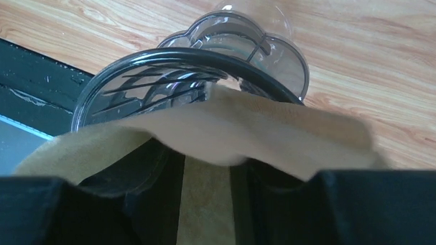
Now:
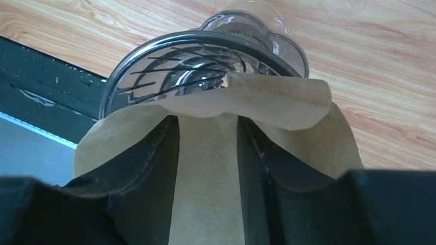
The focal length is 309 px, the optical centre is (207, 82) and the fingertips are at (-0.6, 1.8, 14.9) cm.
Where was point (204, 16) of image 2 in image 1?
[198, 11]
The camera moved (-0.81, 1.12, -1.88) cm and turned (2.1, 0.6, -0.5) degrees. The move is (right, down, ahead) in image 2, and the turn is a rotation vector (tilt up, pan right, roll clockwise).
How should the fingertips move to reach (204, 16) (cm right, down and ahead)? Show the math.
In image 1: (198, 11)
Lens distortion: small
Corrected for the turn = (198, 11) rotated by (-2.1, -0.6, 0.5) degrees = (195, 23)
Disparity in x = 195 - 204 = -9 px, too small to triangulate
Depth ≈ 33.0 cm
Right of the camera = (x - centre x) × depth / focal length = (204 - 207) × 33.0 / 309 = -0.3 cm
Down from the camera = (y - centre y) × depth / focal length = (16 - 82) × 33.0 / 309 = -7.0 cm
Offset = (right, down, depth) - fingertips = (-0.3, -7.0, 33.0) - (-0.6, 1.8, 14.9) = (0.3, -8.8, 18.1) cm
Between the fingers? no
